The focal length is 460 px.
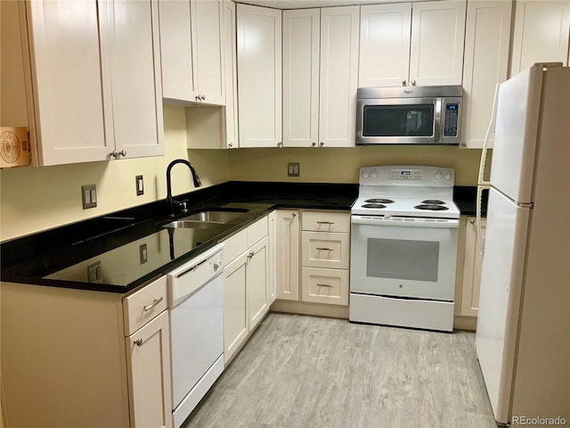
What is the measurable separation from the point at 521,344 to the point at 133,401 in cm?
169

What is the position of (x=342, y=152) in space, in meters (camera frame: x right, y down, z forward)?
(0.49, -0.52, 3.90)

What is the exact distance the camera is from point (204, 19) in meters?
2.79

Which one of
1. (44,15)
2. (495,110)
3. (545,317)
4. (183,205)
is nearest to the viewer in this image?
(44,15)

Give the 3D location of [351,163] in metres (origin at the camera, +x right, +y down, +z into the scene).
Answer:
(0.56, -0.43, 3.89)

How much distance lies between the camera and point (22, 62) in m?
1.57

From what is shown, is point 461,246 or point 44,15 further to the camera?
point 461,246

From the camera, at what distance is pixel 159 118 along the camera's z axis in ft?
7.60

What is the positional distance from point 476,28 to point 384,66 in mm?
660

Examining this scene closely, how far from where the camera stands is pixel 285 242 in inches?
139

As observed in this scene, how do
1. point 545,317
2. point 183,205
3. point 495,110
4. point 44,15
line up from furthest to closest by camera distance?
point 183,205, point 495,110, point 545,317, point 44,15

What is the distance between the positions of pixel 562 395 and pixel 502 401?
257 mm

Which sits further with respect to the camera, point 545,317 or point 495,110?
point 495,110

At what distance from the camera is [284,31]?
3531 mm

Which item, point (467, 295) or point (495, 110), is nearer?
point (495, 110)

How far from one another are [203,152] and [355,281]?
60.6 inches

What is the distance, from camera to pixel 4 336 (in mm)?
1766

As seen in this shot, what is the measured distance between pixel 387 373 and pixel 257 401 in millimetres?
818

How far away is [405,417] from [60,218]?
1.96 metres

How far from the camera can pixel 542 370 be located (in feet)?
6.83

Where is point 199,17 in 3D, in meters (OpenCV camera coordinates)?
(-0.51, -1.17, 2.73)

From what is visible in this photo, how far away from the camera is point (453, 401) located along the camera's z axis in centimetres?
246

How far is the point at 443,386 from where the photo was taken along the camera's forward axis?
261 centimetres
